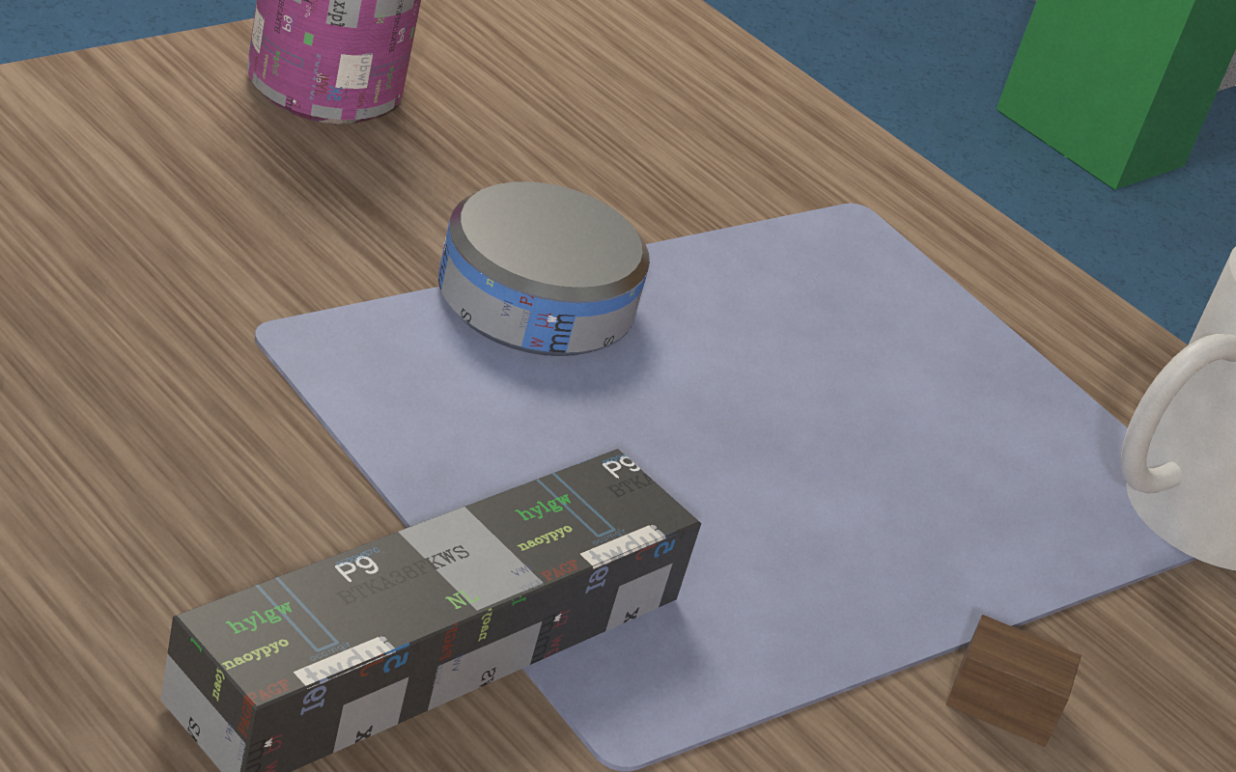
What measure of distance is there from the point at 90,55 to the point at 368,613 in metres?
0.419

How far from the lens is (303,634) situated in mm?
693

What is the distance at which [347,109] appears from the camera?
3.320 ft

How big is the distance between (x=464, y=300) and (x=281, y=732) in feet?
0.878

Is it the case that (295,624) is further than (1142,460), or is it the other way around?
(1142,460)

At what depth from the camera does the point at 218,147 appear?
983 millimetres

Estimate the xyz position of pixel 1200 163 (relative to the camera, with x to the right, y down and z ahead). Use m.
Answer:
(0.678, -0.259, 2.579)

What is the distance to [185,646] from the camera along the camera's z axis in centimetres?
68.7

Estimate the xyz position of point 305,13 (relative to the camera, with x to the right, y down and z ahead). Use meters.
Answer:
(-0.139, -0.165, 0.983)

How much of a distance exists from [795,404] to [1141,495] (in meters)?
0.147

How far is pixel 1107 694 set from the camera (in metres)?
0.822

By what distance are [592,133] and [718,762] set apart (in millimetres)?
408

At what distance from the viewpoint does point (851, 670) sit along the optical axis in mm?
797

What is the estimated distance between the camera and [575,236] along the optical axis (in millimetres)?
921

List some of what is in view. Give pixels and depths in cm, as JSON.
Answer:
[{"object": "can", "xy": [543, 268], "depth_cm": 89.6}, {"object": "mug", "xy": [1191, 438], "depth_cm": 88.2}]

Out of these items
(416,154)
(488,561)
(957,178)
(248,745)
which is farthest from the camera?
(957,178)

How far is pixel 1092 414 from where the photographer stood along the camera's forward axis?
96.7 centimetres

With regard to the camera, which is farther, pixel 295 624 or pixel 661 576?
pixel 661 576
